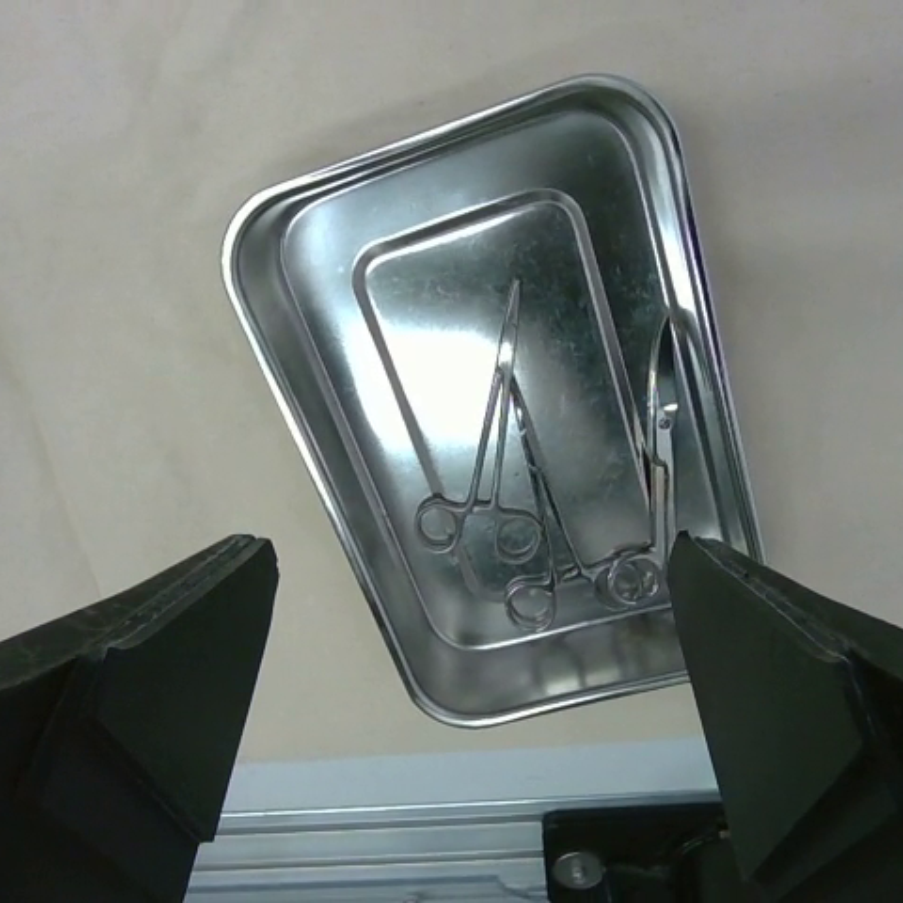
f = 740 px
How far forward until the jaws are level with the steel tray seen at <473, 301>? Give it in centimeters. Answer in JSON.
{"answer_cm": 15.4}
